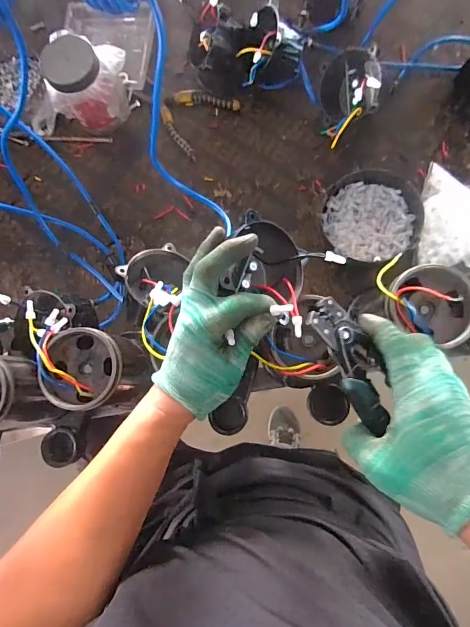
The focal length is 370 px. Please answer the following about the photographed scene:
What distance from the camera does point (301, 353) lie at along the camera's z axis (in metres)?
0.419

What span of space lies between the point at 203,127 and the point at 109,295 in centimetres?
32.9

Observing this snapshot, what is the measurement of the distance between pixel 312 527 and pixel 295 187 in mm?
485

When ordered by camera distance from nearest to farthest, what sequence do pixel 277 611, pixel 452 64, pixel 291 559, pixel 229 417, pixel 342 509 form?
pixel 277 611
pixel 291 559
pixel 342 509
pixel 229 417
pixel 452 64

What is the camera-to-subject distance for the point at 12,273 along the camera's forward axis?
0.629 meters

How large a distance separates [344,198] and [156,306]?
34.9 centimetres

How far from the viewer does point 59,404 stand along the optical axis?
15.85 inches

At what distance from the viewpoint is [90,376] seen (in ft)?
1.389

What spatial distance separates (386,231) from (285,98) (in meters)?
0.285

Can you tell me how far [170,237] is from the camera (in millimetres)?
610

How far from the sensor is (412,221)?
1.826 ft

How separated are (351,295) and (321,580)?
395 millimetres

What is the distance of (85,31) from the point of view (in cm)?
67.6

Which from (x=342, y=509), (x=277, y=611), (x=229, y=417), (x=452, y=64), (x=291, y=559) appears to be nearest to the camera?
(x=277, y=611)

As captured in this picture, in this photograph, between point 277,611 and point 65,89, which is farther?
point 65,89

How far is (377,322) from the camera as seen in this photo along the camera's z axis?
32.2 cm

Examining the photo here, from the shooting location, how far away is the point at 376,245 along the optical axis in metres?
0.563

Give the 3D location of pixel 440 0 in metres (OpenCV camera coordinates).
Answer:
(0.352, -0.535, 0.638)

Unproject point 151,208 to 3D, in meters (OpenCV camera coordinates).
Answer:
(-0.140, -0.177, 0.626)

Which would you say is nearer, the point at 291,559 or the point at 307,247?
the point at 291,559

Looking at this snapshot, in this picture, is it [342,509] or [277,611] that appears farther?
[342,509]

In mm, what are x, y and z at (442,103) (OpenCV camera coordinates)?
(332, -336, 598)

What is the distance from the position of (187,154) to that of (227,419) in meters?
0.437
